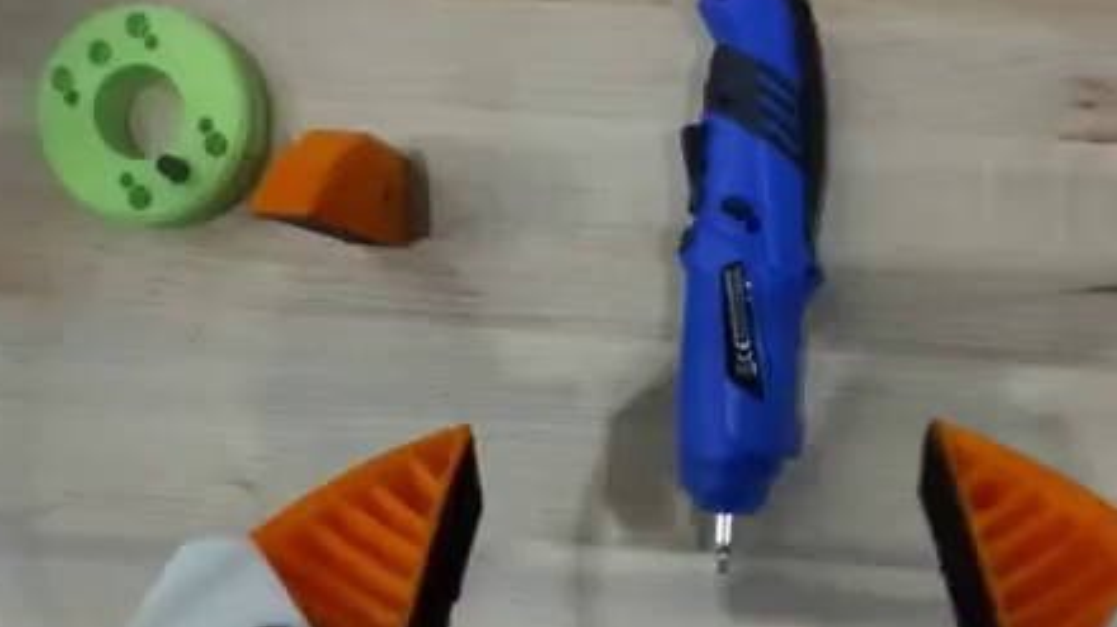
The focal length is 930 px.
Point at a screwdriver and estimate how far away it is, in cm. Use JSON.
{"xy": [745, 262], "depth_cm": 34.4}
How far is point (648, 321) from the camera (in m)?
0.39
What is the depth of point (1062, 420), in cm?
38.0
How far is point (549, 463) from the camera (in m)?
0.39
